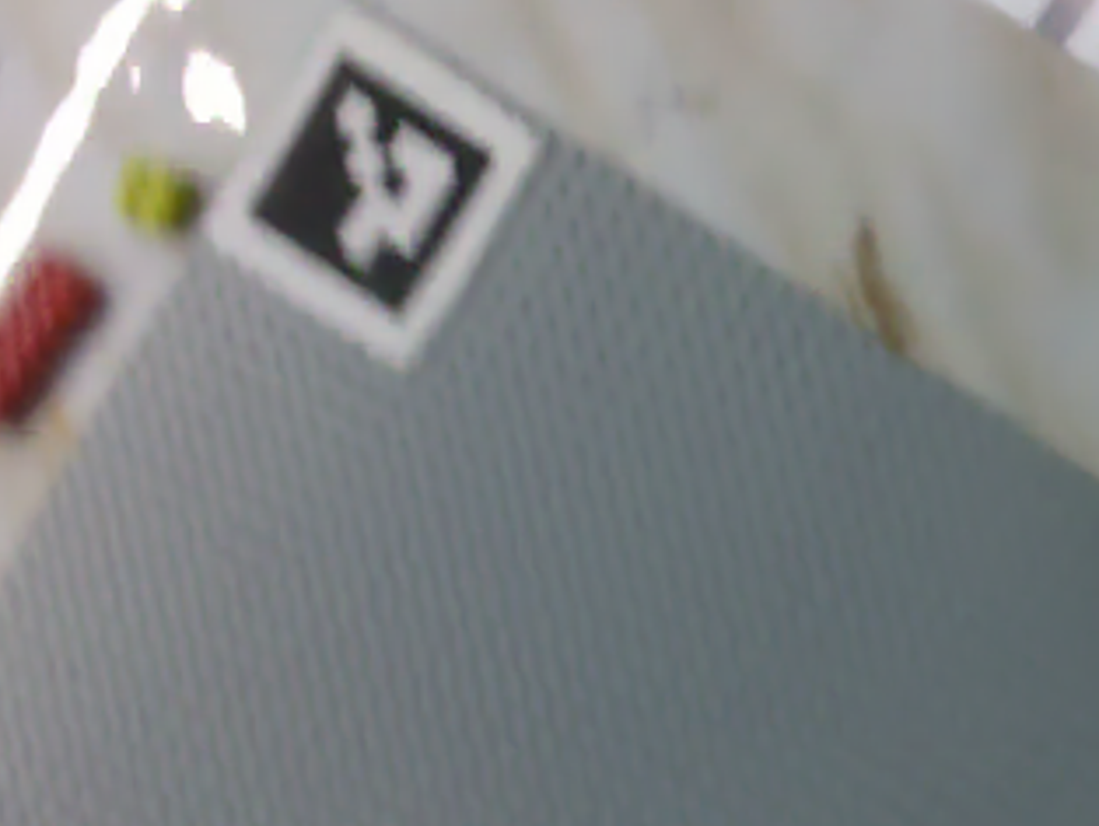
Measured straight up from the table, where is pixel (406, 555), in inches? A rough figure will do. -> 0 inches.
